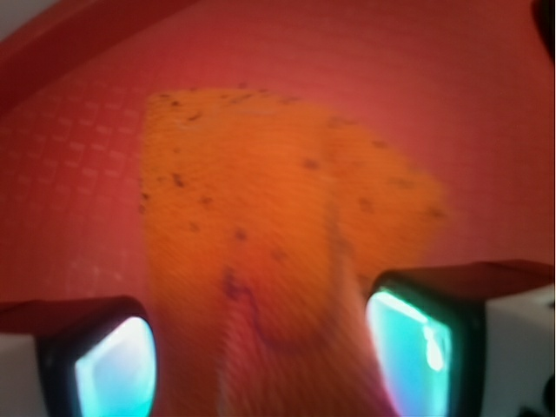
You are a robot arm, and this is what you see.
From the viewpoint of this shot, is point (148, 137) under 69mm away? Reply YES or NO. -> NO
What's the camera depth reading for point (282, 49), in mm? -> about 117mm
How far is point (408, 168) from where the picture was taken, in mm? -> about 109mm
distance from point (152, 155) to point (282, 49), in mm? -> about 68mm
